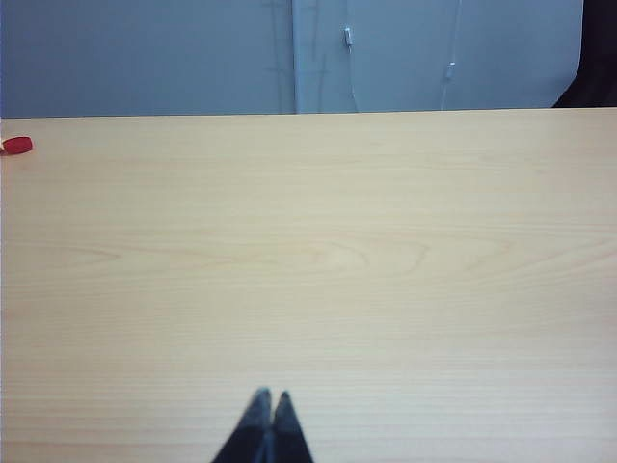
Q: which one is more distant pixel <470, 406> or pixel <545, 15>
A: Pixel <545, 15>.
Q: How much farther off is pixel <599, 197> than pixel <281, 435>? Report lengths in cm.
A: 36.9 cm.
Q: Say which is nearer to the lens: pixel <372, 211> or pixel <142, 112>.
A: Pixel <372, 211>.
